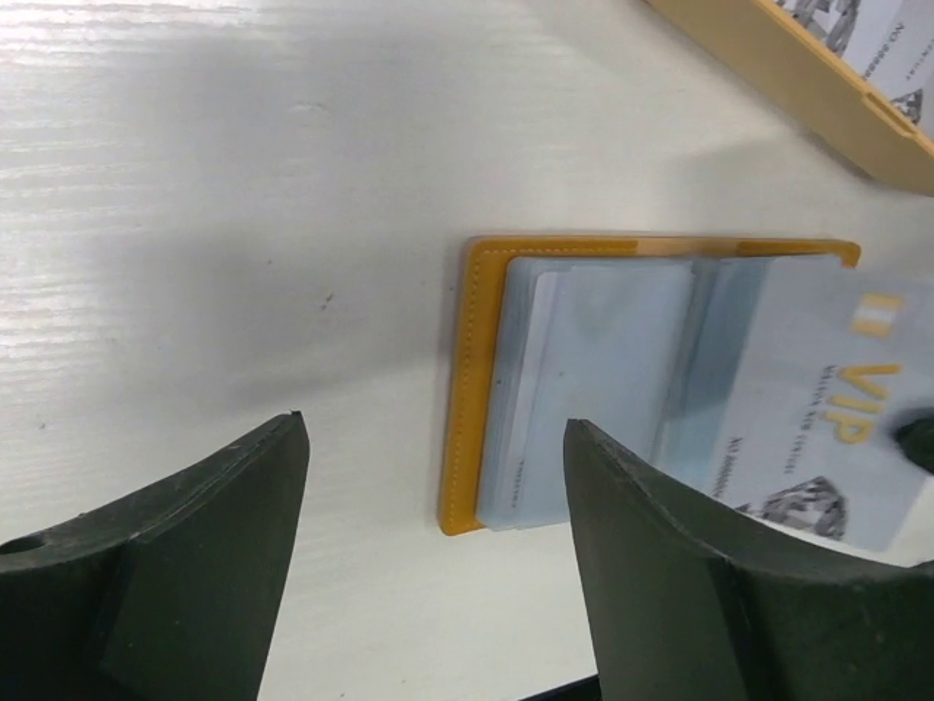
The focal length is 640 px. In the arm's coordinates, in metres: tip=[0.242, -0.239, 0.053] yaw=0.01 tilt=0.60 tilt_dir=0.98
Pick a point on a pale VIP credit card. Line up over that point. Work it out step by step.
Pale VIP credit card: pixel (871, 349)
Spot straight below the gripper: (387, 356)
Error right in the image ≈ 0.105 m
Error up in the image ≈ 0.014 m
Image right, in the arm's axes = (cos(yaw), sin(yaw)) = (cos(0.01), sin(0.01)) = (1.000, 0.010)
Image up, in the arm's axes = (-sin(yaw), cos(yaw)) = (-0.010, 1.000)
Move = error right × image right + error up × image up = 0.105 × (1.000, 0.010) + 0.014 × (-0.010, 1.000) = (0.105, 0.015) m
Target = tip + move = (0.242, -0.239) + (0.105, 0.015) = (0.347, -0.224) m
Length of the move = √(0.105² + 0.015²) = 0.106 m
Lined up already (within 0.02 m)? 0.106 ≥ 0.02, so no
